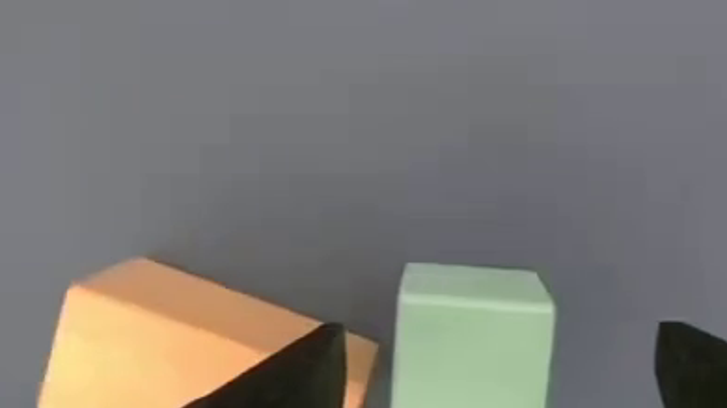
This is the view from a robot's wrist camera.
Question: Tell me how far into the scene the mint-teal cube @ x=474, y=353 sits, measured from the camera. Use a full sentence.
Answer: Seen from the camera, the mint-teal cube @ x=474, y=353 lies at a depth of 10.6 centimeters.

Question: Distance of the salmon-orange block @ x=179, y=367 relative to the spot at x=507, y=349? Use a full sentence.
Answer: In the real scene, the spot at x=507, y=349 and the salmon-orange block @ x=179, y=367 are separated by 6.3 centimeters, point to point.

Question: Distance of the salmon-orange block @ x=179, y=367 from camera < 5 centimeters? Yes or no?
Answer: No

